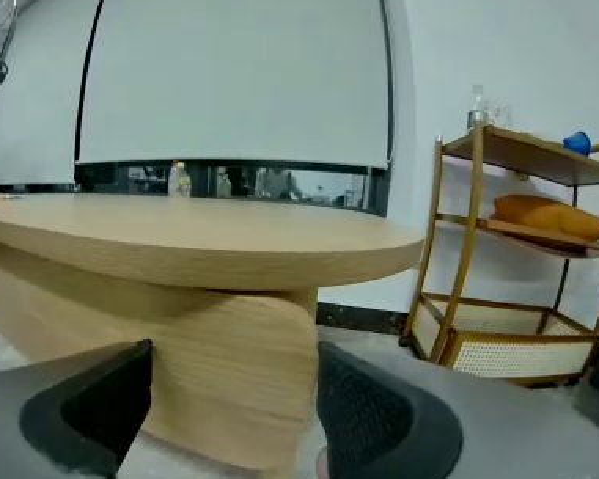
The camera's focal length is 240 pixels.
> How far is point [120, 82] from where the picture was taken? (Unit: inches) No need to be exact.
36 inches.
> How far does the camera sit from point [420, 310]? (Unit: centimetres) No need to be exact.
80 centimetres.
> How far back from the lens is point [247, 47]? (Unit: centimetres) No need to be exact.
90 centimetres.
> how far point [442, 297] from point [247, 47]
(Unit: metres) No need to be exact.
1.30 metres.
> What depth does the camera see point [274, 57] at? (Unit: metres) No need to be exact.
0.91 metres.
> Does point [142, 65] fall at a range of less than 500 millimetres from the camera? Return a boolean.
False
